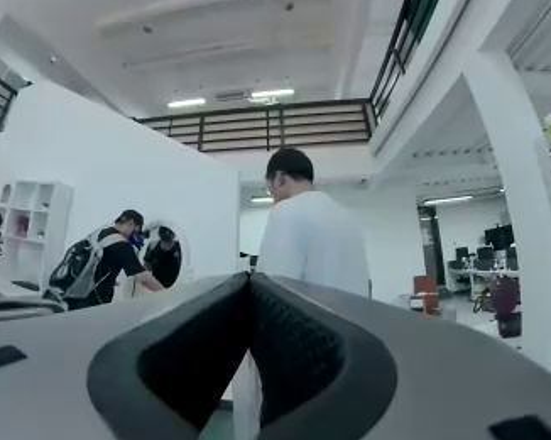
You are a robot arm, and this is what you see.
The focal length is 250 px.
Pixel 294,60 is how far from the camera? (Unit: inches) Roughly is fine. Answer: About 195in from the camera.
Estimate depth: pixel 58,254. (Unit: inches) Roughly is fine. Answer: Roughly 77in.
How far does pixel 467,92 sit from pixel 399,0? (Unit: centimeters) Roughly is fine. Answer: approx 389cm
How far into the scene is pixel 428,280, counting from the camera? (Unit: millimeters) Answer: Roughly 3698mm from the viewpoint.
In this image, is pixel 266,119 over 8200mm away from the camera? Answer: No.
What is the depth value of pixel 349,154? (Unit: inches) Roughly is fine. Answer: Roughly 128in.
